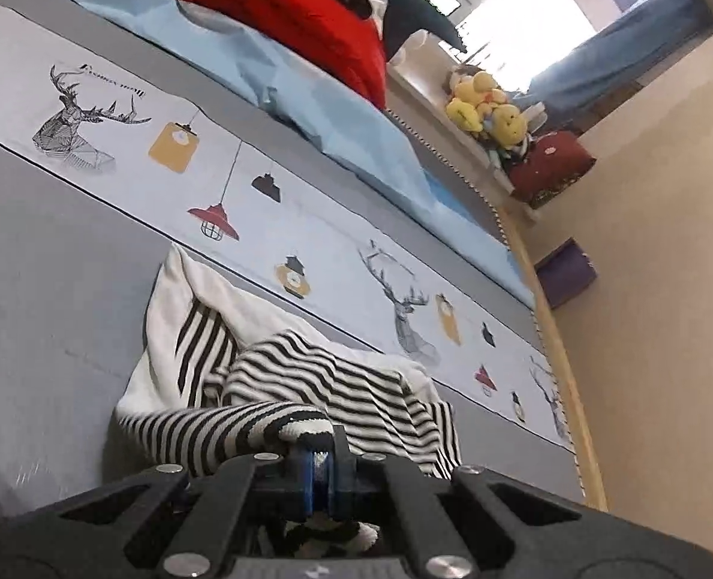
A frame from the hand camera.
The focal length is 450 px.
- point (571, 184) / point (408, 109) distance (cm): 78
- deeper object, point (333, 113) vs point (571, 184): point (571, 184)
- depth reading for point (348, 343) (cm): 66
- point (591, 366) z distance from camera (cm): 151
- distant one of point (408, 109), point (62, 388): point (408, 109)
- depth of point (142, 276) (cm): 47
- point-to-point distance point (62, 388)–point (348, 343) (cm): 42
